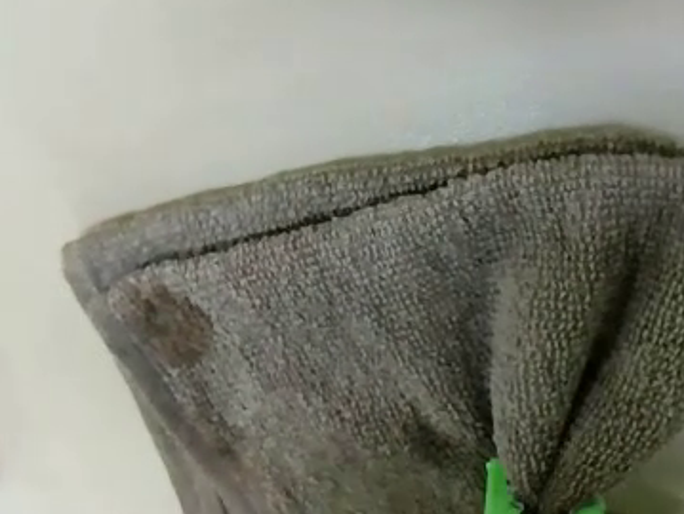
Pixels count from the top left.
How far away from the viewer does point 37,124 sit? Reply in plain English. The distance between the lens and point 37,124 is 16.1 cm.
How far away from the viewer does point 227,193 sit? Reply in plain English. The distance between the lens and point 227,193 is 14.6 cm.
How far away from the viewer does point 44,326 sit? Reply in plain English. The distance between the lens and point 44,326 is 18.0 cm.
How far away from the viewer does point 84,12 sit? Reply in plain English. The distance between the lens and point 84,12 is 14.9 cm.
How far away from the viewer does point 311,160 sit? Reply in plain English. The distance between the lens and point 311,160 is 14.2 cm.
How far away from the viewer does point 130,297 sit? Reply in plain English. The distance between the lens and point 130,297 is 14.9 cm.
